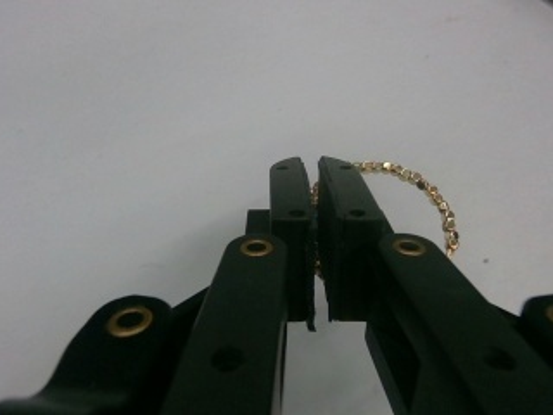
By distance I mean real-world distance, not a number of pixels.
The distance separating point x=6, y=388 and point x=462, y=301 is roughly 14 centimetres.
Of point x=213, y=78 and point x=462, y=301, the camera is closer to point x=462, y=301.
From where the picture was taken, point x=7, y=395 is about 12 centimetres away.
Between point x=470, y=194 and point x=6, y=388, the object deeper in the scene is point x=470, y=194.
In camera coordinates, point x=406, y=213 has a depth of 16 centimetres.
Along the camera's viewing axis, point x=82, y=173 is 17 centimetres out.
The straight-line distance between point x=213, y=78 and point x=7, y=395 is 16 centimetres.
The Euclidean distance from point x=470, y=194 to point x=406, y=213 measures 3 centimetres.
